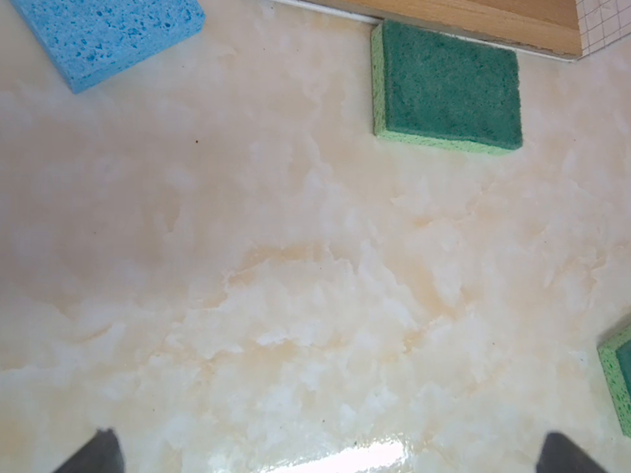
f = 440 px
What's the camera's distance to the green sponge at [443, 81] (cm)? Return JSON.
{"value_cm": 29.1}
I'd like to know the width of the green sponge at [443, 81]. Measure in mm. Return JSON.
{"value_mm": 75}
